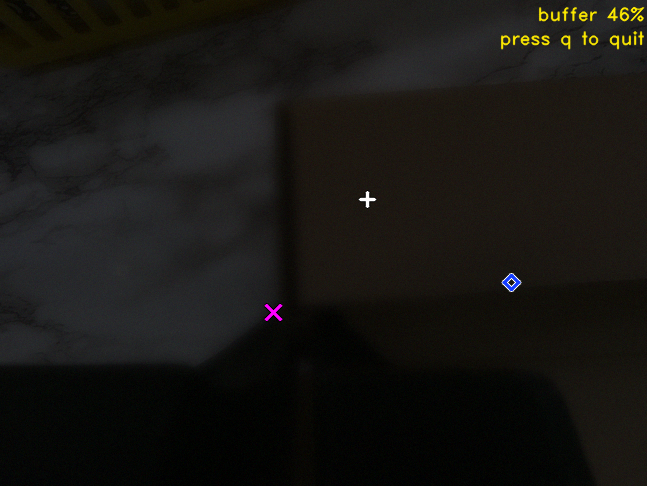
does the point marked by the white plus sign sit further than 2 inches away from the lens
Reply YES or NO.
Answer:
YES
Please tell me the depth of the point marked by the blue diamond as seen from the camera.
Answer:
The depth is 3.2 inches.
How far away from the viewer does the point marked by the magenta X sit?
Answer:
Depth: 4.6 inches.
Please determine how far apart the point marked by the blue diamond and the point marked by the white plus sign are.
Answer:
Straight line: 1.4 inches.
